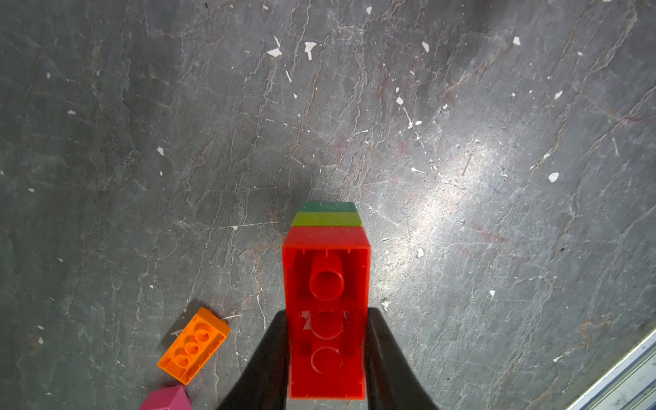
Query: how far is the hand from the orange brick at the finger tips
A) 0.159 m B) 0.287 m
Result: A) 0.159 m
